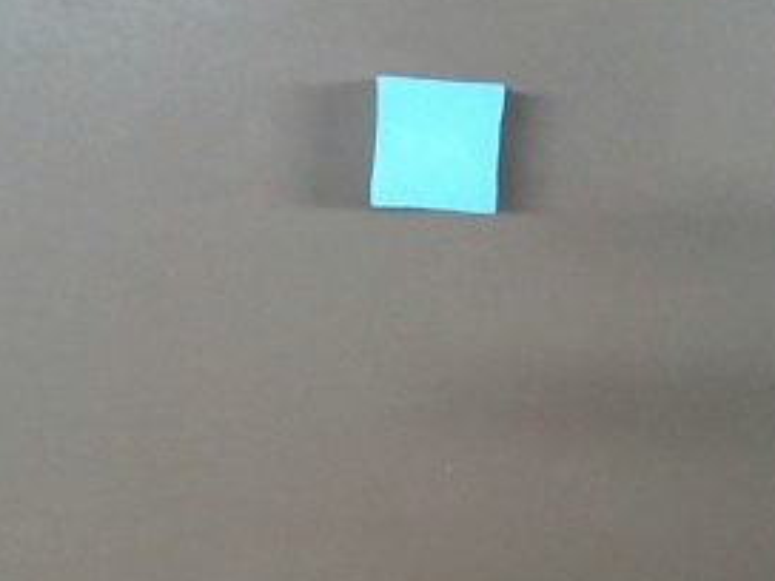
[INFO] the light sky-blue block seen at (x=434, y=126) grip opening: 2.2 inches
